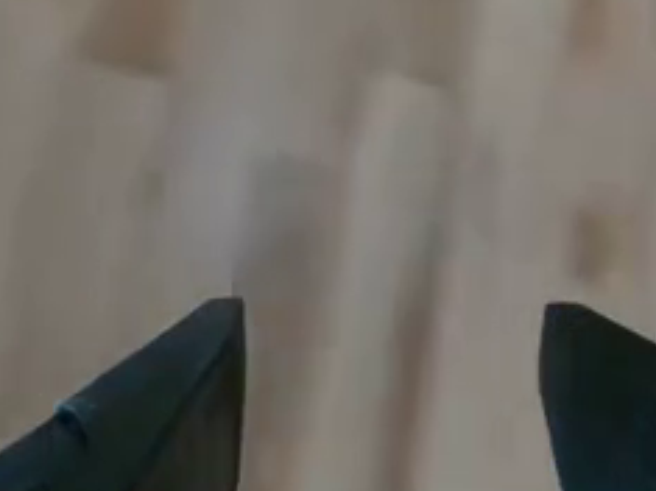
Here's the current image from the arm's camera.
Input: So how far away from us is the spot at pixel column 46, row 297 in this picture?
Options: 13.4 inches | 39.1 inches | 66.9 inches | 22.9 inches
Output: 13.4 inches
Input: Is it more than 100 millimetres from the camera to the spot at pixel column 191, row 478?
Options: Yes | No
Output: No
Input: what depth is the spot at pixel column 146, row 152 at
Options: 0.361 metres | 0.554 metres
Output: 0.361 metres
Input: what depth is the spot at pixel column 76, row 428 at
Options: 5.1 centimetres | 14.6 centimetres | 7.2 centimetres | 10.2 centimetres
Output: 7.2 centimetres
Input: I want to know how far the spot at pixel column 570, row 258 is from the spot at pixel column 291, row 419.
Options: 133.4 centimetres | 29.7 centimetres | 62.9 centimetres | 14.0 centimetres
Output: 14.0 centimetres
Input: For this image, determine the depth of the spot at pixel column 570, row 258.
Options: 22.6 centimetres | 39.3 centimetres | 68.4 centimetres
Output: 39.3 centimetres
